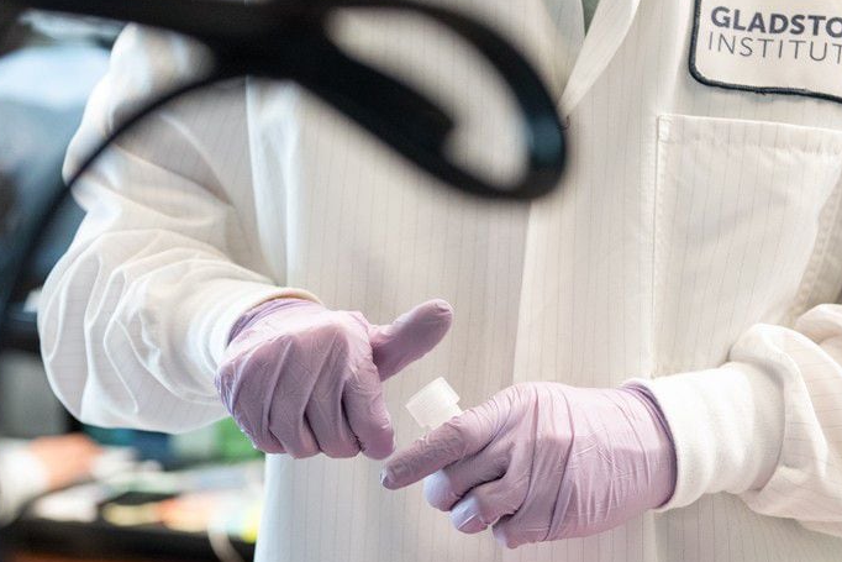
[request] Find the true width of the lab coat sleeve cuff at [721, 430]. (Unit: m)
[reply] 0.078 m.
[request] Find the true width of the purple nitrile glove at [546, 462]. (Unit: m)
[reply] 0.093 m.
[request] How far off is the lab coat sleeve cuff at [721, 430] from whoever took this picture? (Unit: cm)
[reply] 149.4 cm.
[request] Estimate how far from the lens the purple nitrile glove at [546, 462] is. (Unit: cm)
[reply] 146.3 cm.
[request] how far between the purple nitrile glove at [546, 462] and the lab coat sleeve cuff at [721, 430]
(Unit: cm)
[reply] 11.4 cm.
